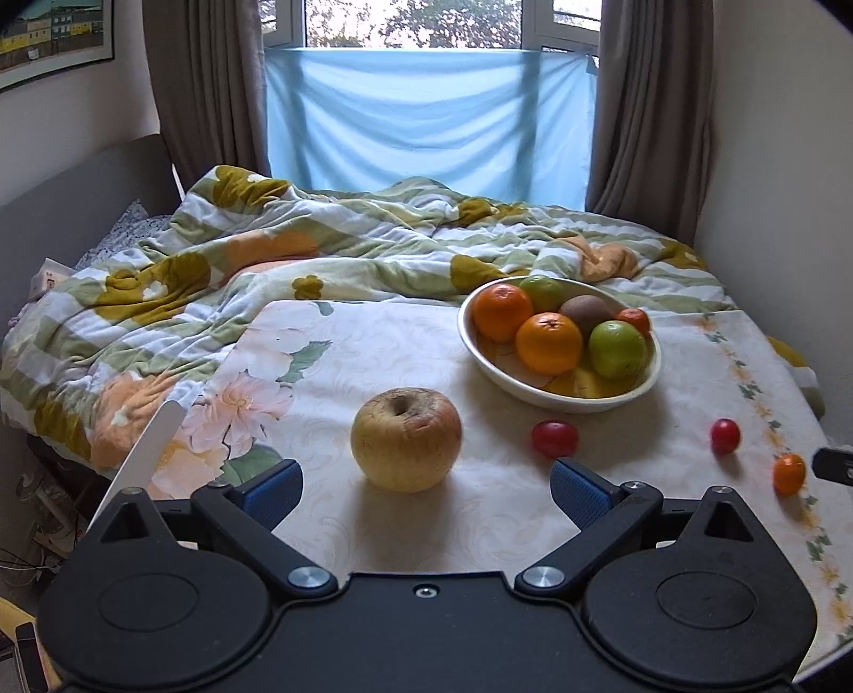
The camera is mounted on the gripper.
**If the wrinkled brown apple at pixel (407, 434) rolls and bumps the small red fruit at pixel (555, 438), does the small red fruit at pixel (555, 438) get pushed right or left as the camera sees it?**
Right

**If the wrinkled brown apple at pixel (407, 434) is nudged a bit to the right in the camera view, does the horizontal gap between it and the small red fruit at pixel (555, 438) shrink?**
Yes

